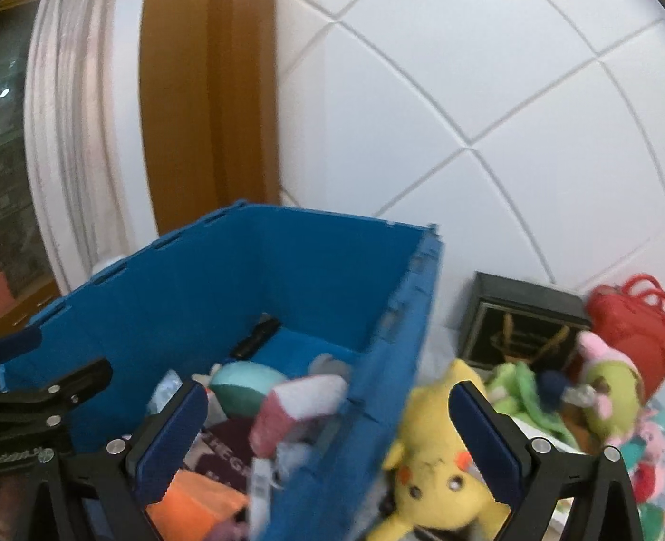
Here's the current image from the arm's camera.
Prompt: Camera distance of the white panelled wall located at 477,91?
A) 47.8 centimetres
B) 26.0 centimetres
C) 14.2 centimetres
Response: A

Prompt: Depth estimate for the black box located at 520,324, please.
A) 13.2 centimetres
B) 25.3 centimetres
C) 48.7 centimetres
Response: C

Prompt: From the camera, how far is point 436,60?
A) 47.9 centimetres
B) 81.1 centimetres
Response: A

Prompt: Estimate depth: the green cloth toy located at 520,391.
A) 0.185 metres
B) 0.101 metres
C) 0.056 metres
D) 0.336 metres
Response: D

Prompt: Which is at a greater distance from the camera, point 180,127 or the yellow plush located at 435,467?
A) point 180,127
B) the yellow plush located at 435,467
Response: A

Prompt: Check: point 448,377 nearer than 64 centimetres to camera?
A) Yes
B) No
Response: A

